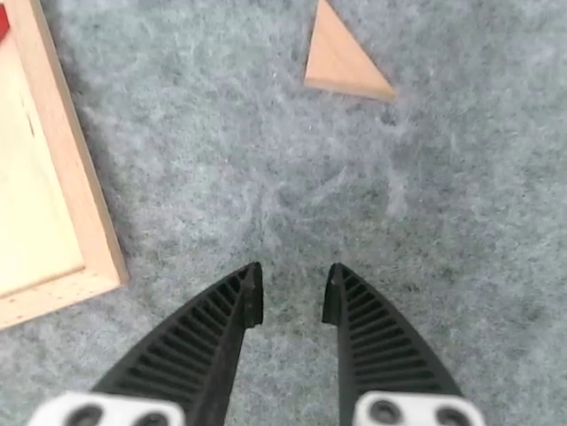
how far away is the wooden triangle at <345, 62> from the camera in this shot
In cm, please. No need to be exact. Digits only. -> 15
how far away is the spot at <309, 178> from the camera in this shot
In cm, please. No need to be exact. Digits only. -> 15
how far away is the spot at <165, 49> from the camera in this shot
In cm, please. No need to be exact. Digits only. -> 16
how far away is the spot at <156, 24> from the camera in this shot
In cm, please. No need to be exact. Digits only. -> 16
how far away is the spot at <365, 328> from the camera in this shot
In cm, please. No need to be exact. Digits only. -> 10
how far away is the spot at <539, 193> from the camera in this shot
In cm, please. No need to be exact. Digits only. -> 16
